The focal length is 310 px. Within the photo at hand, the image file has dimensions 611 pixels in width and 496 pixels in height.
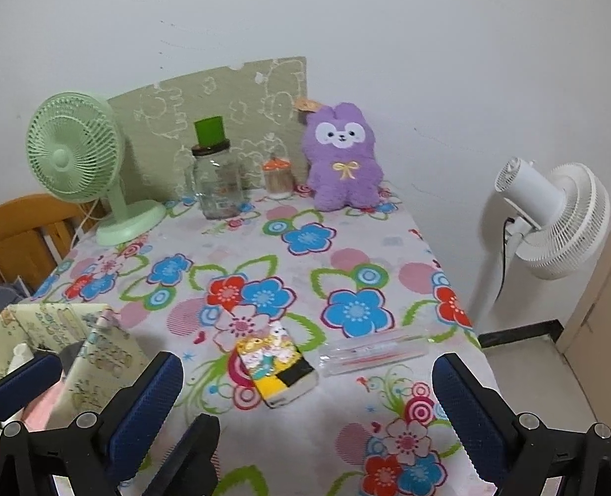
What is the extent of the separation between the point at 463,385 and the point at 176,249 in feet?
1.606

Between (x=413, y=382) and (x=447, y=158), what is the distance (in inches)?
22.36

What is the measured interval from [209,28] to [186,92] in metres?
0.150

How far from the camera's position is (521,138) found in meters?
0.598

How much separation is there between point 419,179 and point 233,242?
454 millimetres

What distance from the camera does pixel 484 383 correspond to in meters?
0.233

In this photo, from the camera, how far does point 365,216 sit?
52.2cm

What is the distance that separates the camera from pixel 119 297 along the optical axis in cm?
39.0

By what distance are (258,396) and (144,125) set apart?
626 mm

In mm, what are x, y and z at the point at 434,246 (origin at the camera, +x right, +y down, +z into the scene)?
(347, -8, 772)

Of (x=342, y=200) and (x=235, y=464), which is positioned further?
(x=342, y=200)

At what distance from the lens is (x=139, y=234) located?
55.1 cm

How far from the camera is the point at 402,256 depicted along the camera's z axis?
414mm

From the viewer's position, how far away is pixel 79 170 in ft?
1.334

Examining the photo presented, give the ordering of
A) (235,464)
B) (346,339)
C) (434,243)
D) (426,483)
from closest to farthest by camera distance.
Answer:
1. (426,483)
2. (235,464)
3. (346,339)
4. (434,243)

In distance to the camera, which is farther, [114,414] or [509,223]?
[509,223]

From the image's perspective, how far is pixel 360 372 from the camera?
0.873 ft

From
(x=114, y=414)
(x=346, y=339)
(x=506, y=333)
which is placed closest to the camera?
(x=114, y=414)

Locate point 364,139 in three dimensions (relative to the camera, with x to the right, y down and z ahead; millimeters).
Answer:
(109, -203, 536)

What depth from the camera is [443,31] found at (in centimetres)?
48.2

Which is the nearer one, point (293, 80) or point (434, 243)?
point (293, 80)

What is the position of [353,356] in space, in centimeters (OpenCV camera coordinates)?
(4.6, 10.2, 27.3)

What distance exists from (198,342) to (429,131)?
0.615 meters
